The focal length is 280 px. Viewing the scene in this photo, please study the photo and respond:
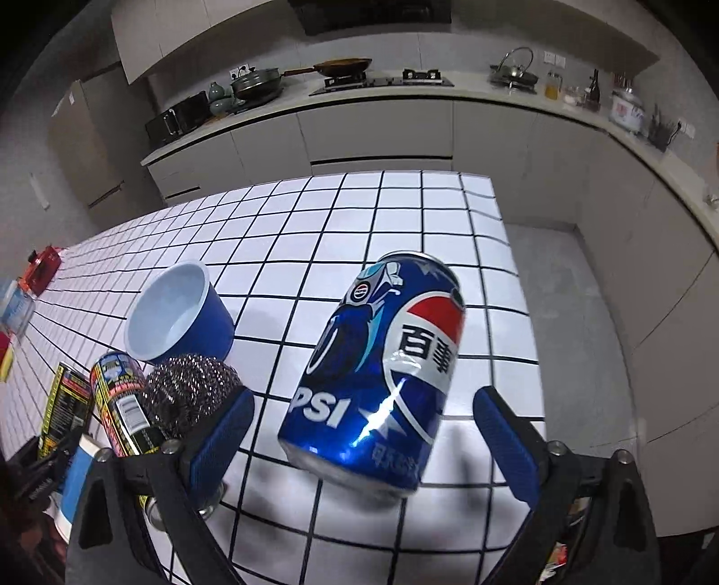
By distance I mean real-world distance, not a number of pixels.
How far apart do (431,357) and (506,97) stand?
1.439 metres

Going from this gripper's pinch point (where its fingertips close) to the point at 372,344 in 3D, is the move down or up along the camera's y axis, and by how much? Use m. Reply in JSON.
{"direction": "up", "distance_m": 0.023}

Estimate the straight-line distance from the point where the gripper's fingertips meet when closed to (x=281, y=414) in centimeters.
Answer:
6.2

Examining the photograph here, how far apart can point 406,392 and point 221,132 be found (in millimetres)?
1774

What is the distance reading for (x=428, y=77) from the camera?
1.064m

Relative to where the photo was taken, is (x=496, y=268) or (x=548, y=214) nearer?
(x=496, y=268)

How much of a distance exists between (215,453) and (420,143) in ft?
4.846

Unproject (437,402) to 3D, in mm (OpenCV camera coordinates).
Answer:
(30, 37, 102)

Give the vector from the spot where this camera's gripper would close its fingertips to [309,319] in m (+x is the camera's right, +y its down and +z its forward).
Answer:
(-0.038, -0.030, 0.064)

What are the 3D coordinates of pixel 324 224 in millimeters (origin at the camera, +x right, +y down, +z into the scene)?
(-37, -82, 257)

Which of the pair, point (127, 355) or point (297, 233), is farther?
point (297, 233)

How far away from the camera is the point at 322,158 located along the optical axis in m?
1.348

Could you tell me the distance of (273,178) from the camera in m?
1.486

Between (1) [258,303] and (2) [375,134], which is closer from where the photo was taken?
(1) [258,303]

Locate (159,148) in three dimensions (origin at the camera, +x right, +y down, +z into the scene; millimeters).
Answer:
(-1517, -1208, 1383)

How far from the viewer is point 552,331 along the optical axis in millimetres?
1059

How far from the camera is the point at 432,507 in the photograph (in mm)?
113

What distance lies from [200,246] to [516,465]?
1.119 feet

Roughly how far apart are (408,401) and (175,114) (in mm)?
2195

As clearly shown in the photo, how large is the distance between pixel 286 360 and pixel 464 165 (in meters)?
1.461

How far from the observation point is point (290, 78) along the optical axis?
4.447ft

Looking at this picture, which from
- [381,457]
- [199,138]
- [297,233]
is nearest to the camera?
[381,457]

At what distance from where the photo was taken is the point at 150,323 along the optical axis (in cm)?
16.9

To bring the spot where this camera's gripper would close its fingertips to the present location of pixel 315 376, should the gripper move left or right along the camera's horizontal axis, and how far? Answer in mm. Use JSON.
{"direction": "left", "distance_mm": 20}

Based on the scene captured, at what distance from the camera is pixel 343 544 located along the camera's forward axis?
10.5 cm

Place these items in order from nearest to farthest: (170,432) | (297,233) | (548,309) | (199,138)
1. (170,432)
2. (297,233)
3. (548,309)
4. (199,138)

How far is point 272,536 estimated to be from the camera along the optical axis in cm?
10.9
